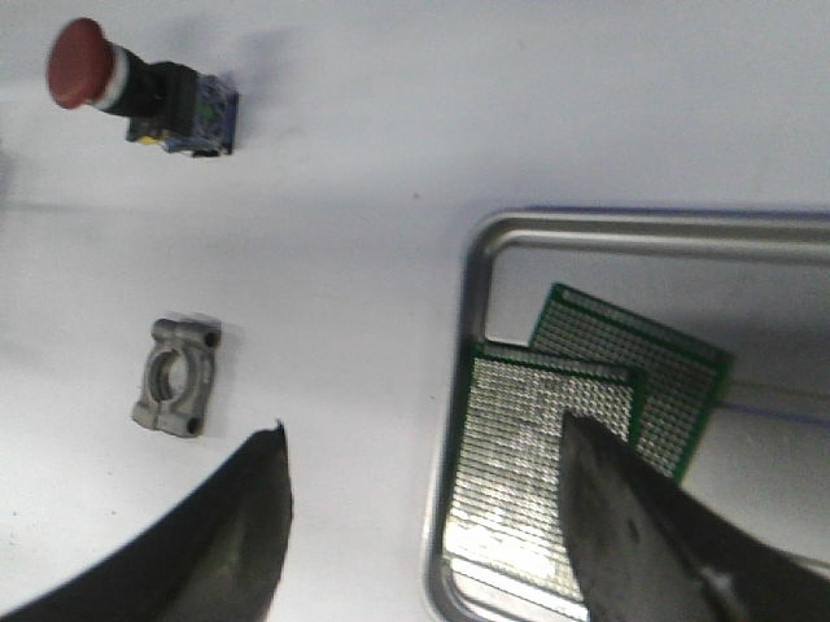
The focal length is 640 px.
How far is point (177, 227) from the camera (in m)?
0.333
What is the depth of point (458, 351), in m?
0.227
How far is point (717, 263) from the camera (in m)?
0.193
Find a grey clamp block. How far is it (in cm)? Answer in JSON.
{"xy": [169, 408], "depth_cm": 29.9}
